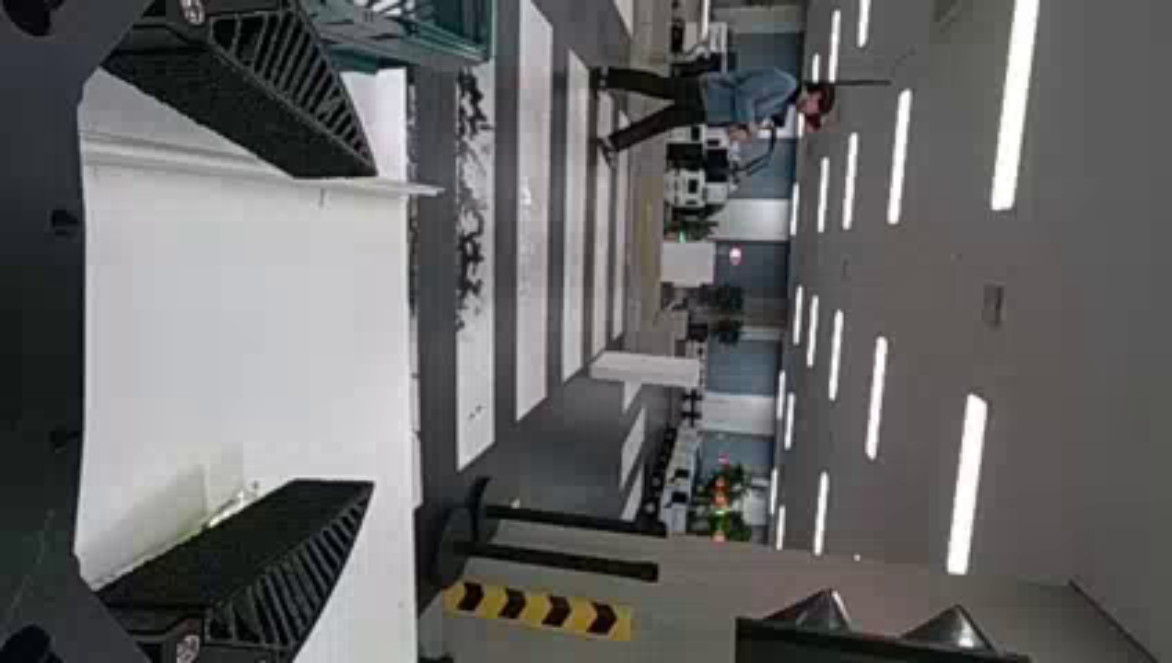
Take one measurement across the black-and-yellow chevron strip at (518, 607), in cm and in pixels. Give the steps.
Real size ≈ 77.7 cm
Edges: (445, 595), (631, 626)
Size in pixels = √((631 - 445)² + (626 - 595)²) = 189 px
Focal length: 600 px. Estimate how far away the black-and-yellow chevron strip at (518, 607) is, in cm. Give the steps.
Distance = focal length · real size / size in pixels = 600 · 77.7 / 189 = 246.7 cm
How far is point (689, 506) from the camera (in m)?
10.347
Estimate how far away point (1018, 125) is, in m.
3.421
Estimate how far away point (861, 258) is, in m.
7.275
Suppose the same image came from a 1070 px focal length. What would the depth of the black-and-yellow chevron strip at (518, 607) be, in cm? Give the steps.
Distance = focal length · real size / size in pixels = 1070 · 77.7 / 189 = 439.9 cm
